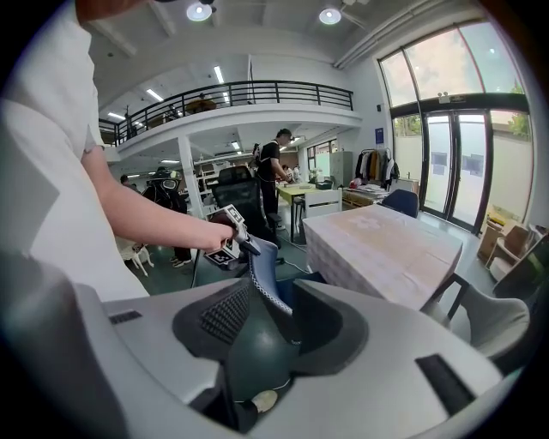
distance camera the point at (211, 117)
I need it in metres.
2.546 metres
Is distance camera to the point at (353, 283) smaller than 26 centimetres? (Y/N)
N
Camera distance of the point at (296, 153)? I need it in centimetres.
481.6 centimetres
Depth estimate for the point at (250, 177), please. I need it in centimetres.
135.2 centimetres
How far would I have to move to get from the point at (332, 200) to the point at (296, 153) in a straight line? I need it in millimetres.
4444 millimetres
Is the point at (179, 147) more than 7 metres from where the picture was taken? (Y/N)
N
